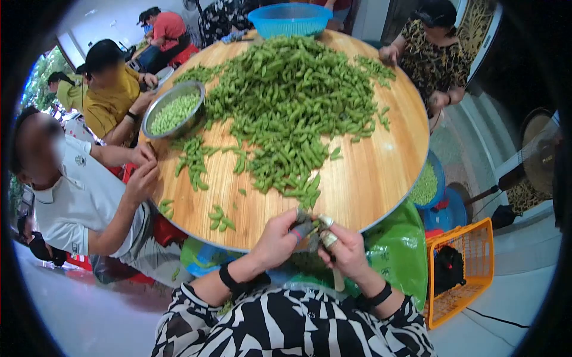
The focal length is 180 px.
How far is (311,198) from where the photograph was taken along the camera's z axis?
404 millimetres

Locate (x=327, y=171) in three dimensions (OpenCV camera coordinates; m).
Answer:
(0.096, -0.035, 0.431)

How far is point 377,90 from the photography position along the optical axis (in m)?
0.53

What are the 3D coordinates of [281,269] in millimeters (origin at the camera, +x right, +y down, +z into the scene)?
(-16, 211, 428)

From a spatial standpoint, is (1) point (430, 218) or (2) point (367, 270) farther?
(1) point (430, 218)

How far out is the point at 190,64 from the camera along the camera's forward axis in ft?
2.23

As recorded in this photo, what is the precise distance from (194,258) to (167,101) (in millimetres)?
554

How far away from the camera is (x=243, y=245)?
37.8cm

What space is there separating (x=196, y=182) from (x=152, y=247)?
45.9cm

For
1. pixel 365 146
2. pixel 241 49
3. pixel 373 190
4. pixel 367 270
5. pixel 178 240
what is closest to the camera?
pixel 367 270

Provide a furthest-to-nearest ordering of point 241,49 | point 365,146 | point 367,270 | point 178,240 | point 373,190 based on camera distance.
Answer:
point 178,240 > point 241,49 > point 365,146 > point 373,190 > point 367,270

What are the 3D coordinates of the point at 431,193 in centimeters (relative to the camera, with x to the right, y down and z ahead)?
(76.9, 3.8, 75.9)

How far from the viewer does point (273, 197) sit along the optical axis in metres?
0.41

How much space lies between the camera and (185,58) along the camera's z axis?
136.5cm

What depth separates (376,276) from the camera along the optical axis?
274mm

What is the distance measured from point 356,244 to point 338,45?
84.2cm

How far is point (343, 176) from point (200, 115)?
1.520ft

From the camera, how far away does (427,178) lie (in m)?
0.79

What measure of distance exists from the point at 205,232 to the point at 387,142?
53.1 cm

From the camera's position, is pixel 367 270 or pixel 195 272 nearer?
pixel 367 270

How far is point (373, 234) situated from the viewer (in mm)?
522

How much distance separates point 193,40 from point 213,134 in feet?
6.53
